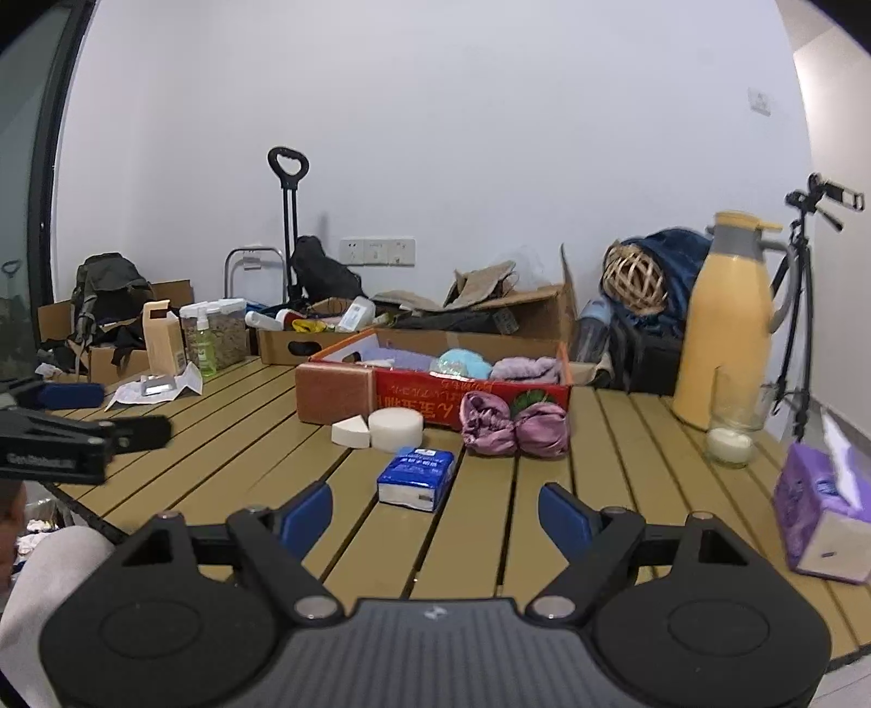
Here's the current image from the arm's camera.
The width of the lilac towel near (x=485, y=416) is 5.3 centimetres.
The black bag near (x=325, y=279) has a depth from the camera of 104.1 centimetres.
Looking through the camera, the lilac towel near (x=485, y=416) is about 41.3 centimetres away.
